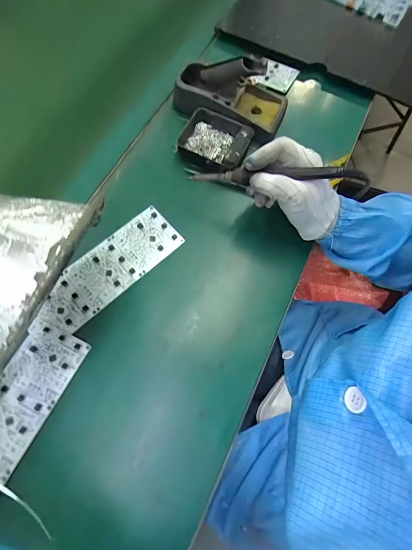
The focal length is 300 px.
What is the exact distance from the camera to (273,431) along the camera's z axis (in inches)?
15.76

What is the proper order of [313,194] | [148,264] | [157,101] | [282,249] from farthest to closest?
[157,101], [282,249], [148,264], [313,194]

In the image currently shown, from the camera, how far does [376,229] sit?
0.361 meters

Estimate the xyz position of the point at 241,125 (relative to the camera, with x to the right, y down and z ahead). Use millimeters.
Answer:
(52, -217, 437)

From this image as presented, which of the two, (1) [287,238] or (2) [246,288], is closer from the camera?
(1) [287,238]

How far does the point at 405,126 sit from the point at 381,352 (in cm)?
146.8

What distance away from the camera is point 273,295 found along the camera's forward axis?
48.8cm

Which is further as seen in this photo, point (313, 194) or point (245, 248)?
point (245, 248)

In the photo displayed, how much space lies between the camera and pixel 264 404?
442mm

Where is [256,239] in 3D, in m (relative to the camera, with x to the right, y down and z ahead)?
(0.075, -0.054, 0.448)

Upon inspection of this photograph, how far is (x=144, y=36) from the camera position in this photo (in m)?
0.768

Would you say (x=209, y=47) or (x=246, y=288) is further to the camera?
(x=209, y=47)

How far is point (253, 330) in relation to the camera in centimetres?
52.2

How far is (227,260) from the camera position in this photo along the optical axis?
49.6 centimetres

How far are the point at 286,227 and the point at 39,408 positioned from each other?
0.363 meters

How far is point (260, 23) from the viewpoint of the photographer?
0.490 m

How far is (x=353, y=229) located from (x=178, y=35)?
2.223 ft

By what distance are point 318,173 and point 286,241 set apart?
118mm

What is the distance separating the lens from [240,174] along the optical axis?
1.168ft

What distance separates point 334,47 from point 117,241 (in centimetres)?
40.5

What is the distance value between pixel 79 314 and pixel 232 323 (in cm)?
26.3

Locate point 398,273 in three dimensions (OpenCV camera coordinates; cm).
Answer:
(25.8, -0.2, 40.2)

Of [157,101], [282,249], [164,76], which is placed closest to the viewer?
[282,249]
